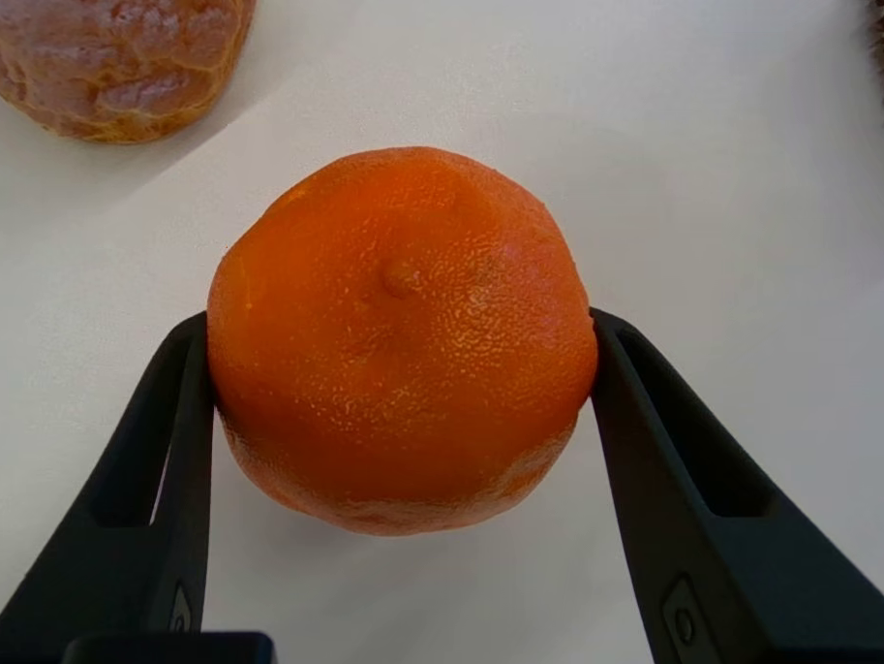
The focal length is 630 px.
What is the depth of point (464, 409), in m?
0.089
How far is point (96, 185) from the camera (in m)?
0.165
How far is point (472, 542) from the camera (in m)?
0.178
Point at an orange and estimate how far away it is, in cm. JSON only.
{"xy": [405, 342], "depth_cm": 8.8}
